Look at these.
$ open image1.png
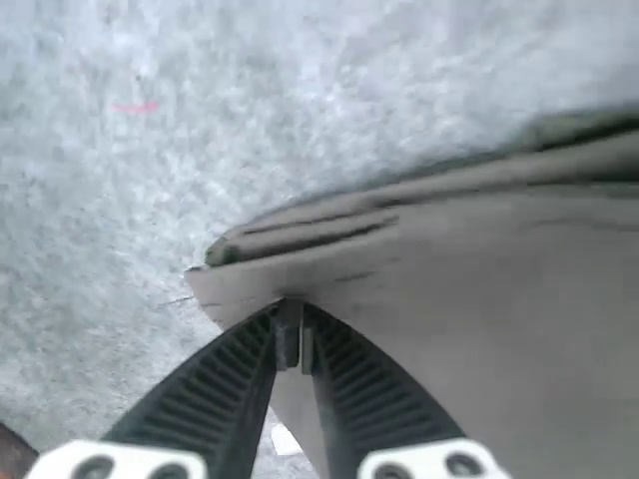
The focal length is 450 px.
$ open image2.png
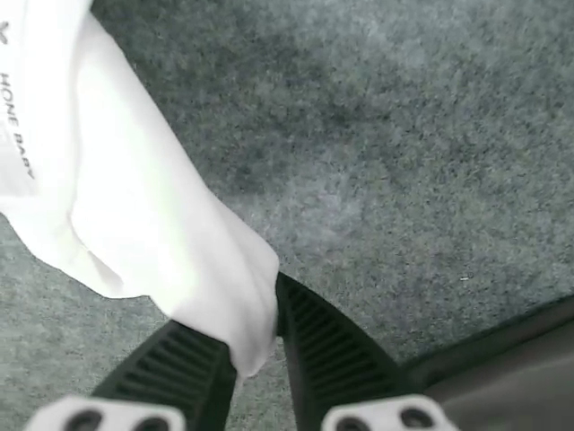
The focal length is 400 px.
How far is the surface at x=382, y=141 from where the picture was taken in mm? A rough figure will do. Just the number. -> 169
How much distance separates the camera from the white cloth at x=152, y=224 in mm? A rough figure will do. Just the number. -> 108
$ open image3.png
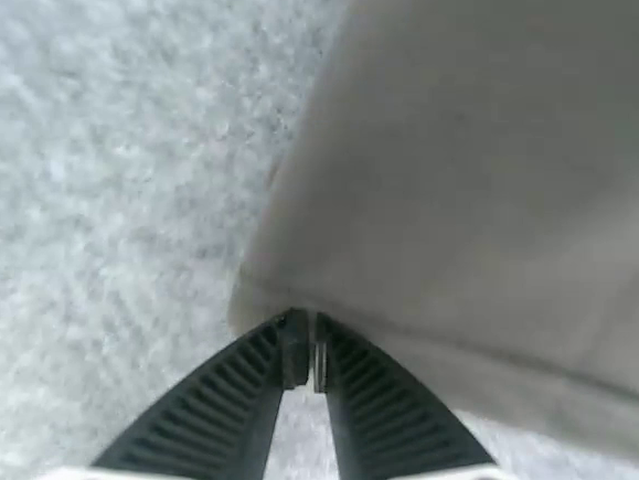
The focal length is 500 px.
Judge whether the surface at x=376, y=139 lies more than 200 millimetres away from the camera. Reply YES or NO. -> NO
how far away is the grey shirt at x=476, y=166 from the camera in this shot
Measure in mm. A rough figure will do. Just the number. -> 119
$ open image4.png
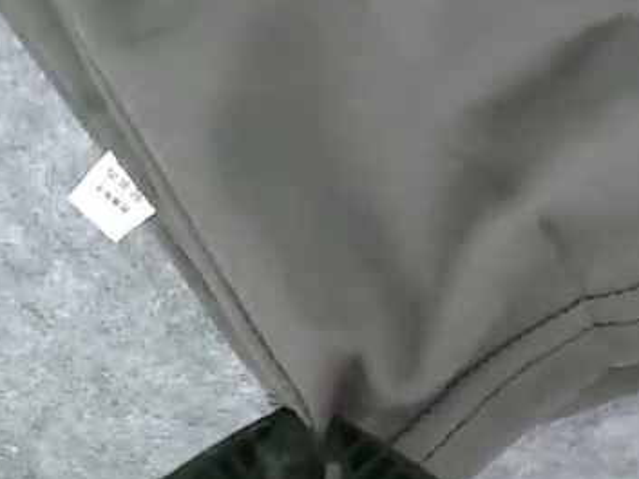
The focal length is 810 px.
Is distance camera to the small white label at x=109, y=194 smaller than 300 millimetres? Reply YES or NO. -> YES
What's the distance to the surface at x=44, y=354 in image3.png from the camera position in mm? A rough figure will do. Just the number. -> 176
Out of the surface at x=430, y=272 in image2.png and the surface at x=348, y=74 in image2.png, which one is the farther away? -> surface at x=430, y=272 in image2.png
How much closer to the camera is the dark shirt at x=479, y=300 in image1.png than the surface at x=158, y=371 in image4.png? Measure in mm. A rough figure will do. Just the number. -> 54
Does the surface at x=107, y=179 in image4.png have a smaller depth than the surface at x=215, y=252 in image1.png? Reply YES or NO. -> NO
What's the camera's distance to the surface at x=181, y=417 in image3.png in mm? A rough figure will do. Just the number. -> 92
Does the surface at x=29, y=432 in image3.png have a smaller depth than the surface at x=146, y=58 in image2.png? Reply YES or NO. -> NO
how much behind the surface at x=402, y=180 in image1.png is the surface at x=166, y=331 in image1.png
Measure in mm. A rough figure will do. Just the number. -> 47
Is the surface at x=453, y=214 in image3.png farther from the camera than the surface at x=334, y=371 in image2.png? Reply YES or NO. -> YES
